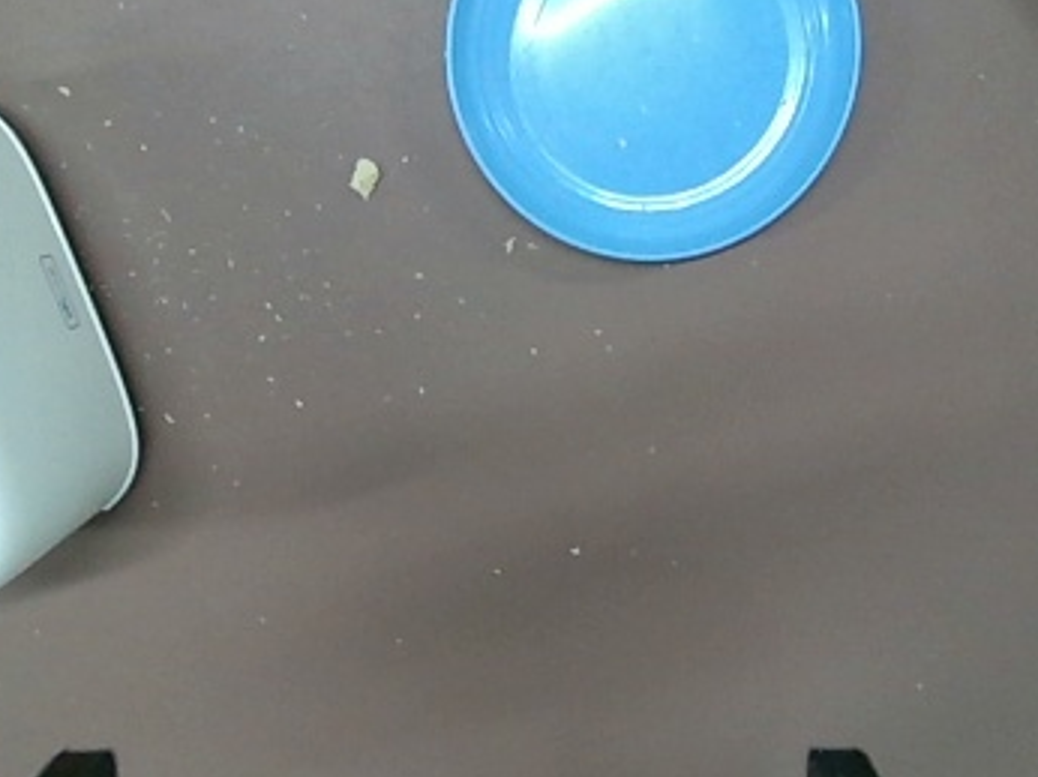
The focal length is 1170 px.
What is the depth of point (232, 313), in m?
0.608
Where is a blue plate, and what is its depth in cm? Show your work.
Location: (655, 43)
Endpoints: (448, 48), (859, 48)
Apparent size = 859 - 448 = 411 px
Physical size ≈ 19.9 cm
Depth = focal length × physical size / apparent size = 1170 × 19.9 / 411 = 56.6 cm
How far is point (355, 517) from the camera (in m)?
0.628
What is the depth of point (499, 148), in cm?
57.5
